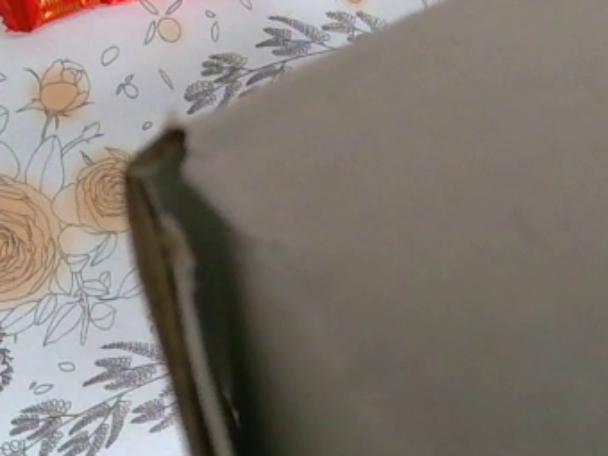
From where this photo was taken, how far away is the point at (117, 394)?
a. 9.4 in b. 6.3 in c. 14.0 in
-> a
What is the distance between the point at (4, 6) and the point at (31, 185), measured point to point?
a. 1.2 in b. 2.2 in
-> b
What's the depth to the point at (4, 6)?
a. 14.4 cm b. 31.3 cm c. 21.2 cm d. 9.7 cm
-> c
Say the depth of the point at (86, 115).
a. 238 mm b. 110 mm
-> a
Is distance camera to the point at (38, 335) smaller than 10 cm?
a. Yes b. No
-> b
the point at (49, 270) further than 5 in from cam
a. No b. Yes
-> b
